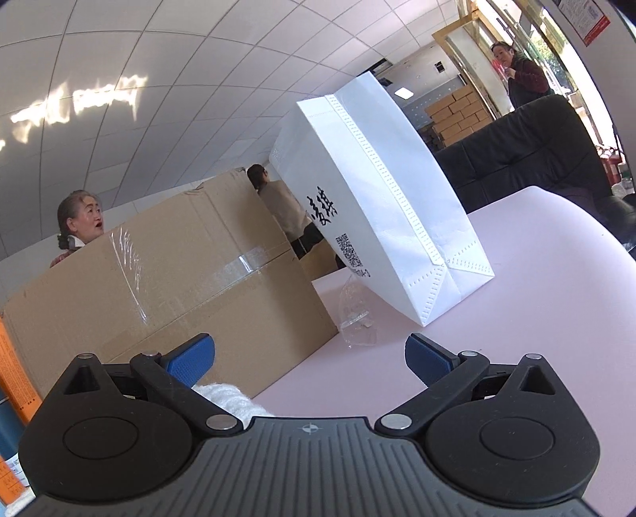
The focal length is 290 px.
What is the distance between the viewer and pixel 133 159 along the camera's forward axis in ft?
9.395

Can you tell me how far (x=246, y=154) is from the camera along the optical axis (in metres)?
4.769

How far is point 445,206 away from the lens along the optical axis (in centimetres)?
27.7

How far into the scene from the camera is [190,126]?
3.022 m

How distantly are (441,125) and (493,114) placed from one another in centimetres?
82.7

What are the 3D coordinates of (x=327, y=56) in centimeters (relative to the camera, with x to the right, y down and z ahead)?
(23.7, -250.3, 292.8)

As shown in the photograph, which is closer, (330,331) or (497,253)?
(497,253)

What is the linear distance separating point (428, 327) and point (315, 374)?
5.10 inches

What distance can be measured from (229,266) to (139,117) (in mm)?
2806

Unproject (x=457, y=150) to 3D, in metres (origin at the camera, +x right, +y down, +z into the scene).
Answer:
(0.747, -0.567, 1.264)

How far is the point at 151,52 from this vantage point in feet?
5.131

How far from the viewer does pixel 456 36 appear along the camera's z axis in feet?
9.544

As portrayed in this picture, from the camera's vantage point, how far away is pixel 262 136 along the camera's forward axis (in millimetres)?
4419

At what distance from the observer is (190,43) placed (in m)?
1.727

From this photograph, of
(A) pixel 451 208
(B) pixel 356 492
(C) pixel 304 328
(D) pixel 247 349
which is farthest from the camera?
(C) pixel 304 328

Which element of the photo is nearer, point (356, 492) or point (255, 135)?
point (356, 492)

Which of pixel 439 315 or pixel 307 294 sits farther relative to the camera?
pixel 307 294

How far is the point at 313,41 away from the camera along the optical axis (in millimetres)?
2505

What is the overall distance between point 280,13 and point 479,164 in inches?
81.83

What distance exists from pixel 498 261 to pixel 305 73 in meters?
3.744

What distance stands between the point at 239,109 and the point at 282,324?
3.621 m

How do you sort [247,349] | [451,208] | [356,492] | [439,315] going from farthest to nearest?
[247,349] > [451,208] > [439,315] > [356,492]

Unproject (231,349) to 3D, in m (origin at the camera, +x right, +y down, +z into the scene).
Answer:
(-0.090, 0.100, 0.334)
